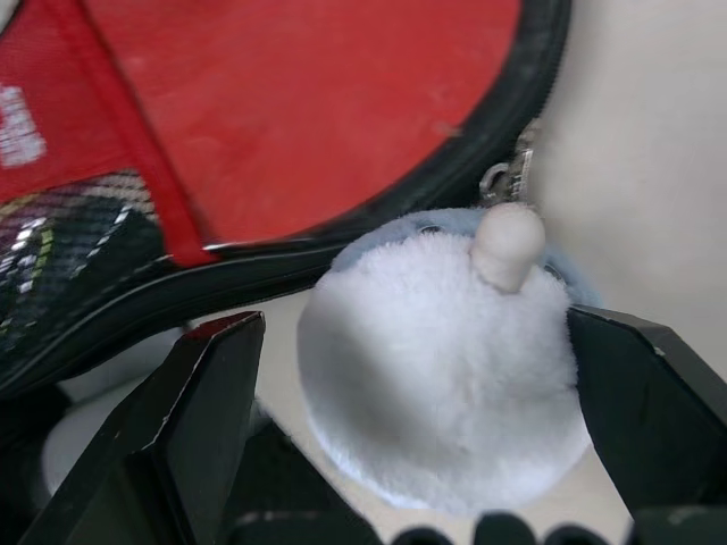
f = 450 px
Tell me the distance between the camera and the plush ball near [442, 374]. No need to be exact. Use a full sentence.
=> Seen from the camera, the plush ball near [442, 374] lies at a depth of 4 inches.
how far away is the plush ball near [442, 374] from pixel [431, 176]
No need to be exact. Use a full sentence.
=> The direct distance between pixel [431, 176] and the plush ball near [442, 374] works out to 3 inches.
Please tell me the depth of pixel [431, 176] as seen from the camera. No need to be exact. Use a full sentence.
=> From the viewpoint of this photo, pixel [431, 176] is 5 inches away.
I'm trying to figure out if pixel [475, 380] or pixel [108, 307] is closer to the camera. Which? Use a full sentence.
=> Between pixel [475, 380] and pixel [108, 307], the lens is nearest to pixel [475, 380].
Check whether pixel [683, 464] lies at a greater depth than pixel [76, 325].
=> No
